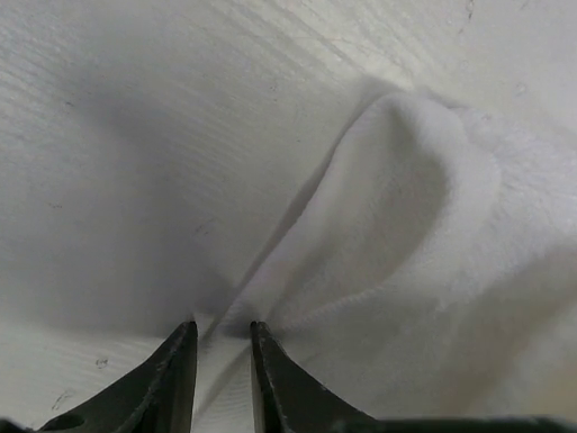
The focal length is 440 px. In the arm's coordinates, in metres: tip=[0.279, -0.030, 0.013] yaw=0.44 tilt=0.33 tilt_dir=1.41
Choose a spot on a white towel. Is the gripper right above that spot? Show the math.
White towel: at (430, 285)
Spot straight below the gripper: (224, 326)
Offset right in the picture ≈ 0.073 m
Offset up in the picture ≈ 0.010 m
Picture right, in the arm's axes = (cos(yaw), sin(yaw)) = (cos(0.44), sin(0.44)) = (0.905, 0.426)
Picture up, in the arm's axes = (-sin(yaw), cos(yaw)) = (-0.426, 0.905)
Move = offset right × picture right + offset up × picture up = 0.073 × (0.905, 0.426) + 0.010 × (-0.426, 0.905) = (0.062, 0.040) m
Target = tip + move = (0.279, -0.030) + (0.062, 0.040) = (0.341, 0.010) m
Distance to move = √(0.062² + 0.040²) = 0.074 m
Lined up (within 0.02 m)? 0.074 ≥ 0.02, so no
